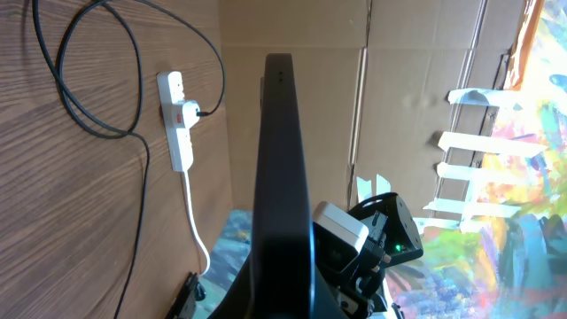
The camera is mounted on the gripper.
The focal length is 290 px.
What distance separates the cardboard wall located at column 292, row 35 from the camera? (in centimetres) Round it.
87
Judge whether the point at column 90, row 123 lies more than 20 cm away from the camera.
Yes
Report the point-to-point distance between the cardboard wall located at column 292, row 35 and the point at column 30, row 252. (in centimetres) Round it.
79
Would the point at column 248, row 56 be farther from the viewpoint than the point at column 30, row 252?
Yes
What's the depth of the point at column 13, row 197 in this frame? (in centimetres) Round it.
29
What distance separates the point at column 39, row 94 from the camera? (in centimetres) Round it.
31
